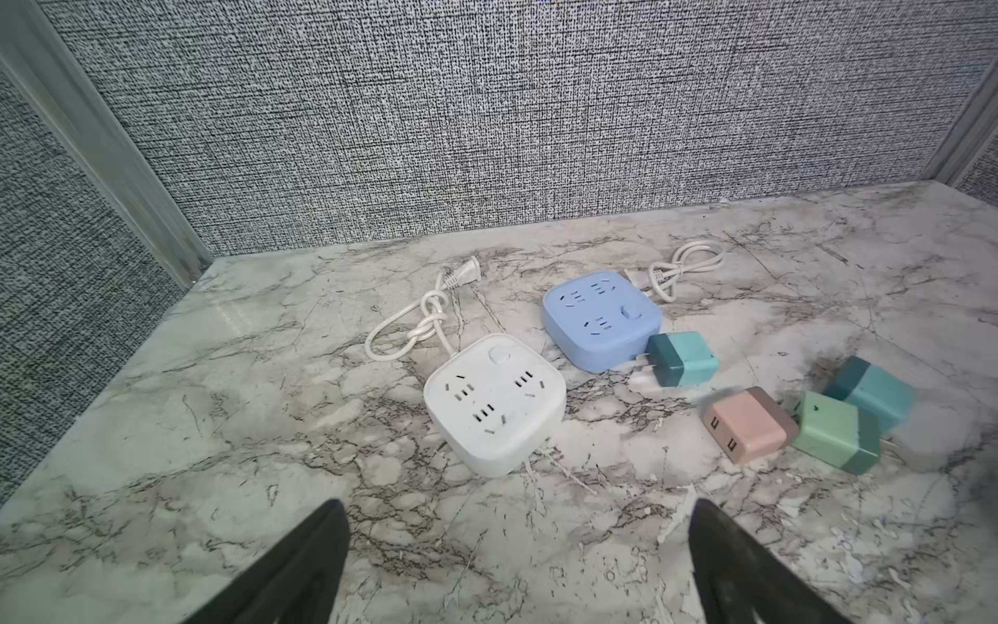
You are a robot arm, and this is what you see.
(1) Check whether the white socket cube seen at (494,404) sits less than 3 inches away from the jaw tips. Yes or no?
Solution: No.
